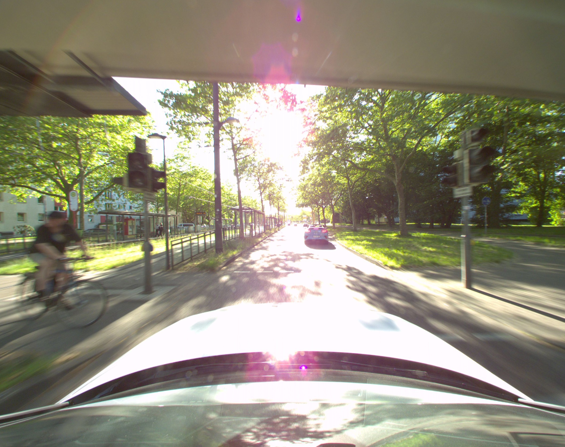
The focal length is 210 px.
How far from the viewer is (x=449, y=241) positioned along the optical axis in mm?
12138

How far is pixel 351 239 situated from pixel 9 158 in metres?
24.3

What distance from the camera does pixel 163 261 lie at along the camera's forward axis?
8160mm

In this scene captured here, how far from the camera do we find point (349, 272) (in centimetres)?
659

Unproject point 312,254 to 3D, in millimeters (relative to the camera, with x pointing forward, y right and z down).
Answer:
(10447, 1299, 1549)

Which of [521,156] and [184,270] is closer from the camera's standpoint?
[184,270]

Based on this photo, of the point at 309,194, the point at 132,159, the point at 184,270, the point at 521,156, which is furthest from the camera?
the point at 309,194

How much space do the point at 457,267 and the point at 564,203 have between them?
25103mm

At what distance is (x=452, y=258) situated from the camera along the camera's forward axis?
766 cm

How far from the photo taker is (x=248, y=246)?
1252cm

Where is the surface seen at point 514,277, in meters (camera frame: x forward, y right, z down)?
(5.37, 5.78, 1.39)

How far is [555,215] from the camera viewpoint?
77.8 ft

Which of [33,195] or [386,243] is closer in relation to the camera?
[386,243]

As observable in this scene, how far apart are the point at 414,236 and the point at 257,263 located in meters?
13.9

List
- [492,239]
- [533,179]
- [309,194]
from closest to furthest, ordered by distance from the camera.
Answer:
[492,239] → [533,179] → [309,194]

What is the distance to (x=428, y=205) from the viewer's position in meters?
25.1

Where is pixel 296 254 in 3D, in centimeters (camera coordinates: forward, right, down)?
(1022, 47, 155)

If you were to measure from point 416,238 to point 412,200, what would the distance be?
1760cm

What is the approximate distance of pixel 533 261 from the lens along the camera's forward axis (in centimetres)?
712

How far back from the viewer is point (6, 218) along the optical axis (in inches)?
1101

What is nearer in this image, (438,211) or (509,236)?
(509,236)

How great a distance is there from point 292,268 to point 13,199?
35155mm

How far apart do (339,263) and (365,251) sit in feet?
6.86
